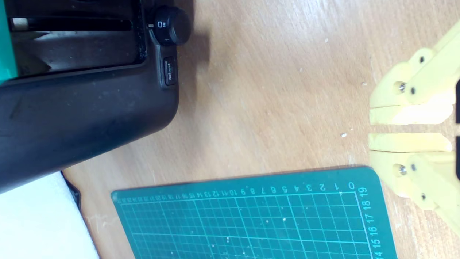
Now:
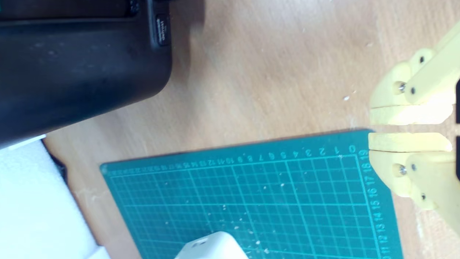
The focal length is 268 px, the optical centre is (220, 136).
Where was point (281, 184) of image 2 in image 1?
[283, 218]
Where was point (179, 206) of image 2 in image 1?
[184, 237]
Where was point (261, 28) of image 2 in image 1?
[261, 68]
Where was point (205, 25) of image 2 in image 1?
[210, 63]
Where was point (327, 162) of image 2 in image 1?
[327, 198]
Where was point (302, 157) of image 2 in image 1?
[303, 192]
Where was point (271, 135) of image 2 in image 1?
[272, 168]
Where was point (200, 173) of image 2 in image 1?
[205, 204]
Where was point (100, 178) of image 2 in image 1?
[111, 204]
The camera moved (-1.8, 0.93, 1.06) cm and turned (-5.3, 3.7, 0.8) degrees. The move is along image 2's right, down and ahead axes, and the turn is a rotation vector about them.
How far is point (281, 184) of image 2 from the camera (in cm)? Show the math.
Match in image 1: (283, 218)
Lens distortion: small
With the camera's turn undone = (283, 218) rotated by (5.3, -3.7, -0.8) degrees = (265, 190)
Shift in x = 265 - 281 = -16 px
Pixels from centre = 265 - 220 = 45 px
Depth = (focal length · move right - pixels from centre · move ahead) / shift = (268 · (-1.8) - 45 · 1.06) / (-16) = (-482.4 - 47.7) / (-16) = -530.1 / (-16) = 33.1 cm
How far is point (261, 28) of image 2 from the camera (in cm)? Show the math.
Match in image 1: (261, 68)
Lens distortion: small
With the camera's turn undone = (261, 68) rotated by (5.3, -3.7, -0.8) degrees = (243, 41)
Shift in x = 243 - 261 = -18 px
Pixels from centre = 243 - 220 = 23 px
Depth = (focal length · move right - pixels from centre · move ahead) / shift = (268 · (-1.8) - 23 · 1.06) / (-18) = (-482.4 - 24.38) / (-18) = -506.78 / (-18) = 28.2 cm
